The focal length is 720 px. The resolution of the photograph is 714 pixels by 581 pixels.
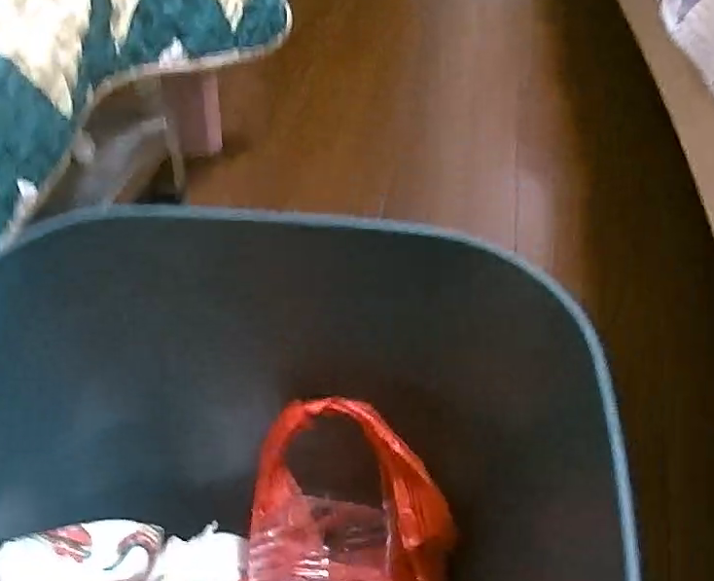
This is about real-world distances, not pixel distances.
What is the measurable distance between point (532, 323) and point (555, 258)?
19.61 inches

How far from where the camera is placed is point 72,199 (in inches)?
22.57

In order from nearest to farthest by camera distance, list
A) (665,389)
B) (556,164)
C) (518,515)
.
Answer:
1. (518,515)
2. (665,389)
3. (556,164)

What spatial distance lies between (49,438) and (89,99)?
1.048ft

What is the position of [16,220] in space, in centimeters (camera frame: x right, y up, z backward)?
(-20.9, 5.0, -41.7)

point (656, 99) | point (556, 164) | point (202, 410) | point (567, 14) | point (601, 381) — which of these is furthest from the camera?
point (567, 14)

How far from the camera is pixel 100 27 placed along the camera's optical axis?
48.9 centimetres

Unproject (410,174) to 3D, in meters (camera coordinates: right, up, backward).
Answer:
(0.062, 0.133, -0.820)

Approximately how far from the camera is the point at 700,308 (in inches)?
27.15

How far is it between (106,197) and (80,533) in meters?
0.362

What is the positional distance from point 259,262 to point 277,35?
1.679 ft

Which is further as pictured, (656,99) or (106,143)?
(656,99)

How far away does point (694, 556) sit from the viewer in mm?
483

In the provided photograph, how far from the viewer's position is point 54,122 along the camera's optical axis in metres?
0.440

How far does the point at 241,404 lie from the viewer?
0.320m

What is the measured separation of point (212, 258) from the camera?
27.3cm

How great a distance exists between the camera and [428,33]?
3.737 ft

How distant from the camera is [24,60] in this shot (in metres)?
0.388

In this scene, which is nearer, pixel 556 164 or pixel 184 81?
pixel 184 81

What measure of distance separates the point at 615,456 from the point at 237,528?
242 millimetres

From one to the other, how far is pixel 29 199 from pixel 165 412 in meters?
0.202

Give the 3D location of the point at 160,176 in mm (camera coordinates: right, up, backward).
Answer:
(-194, 119, -707)

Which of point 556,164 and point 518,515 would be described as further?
point 556,164
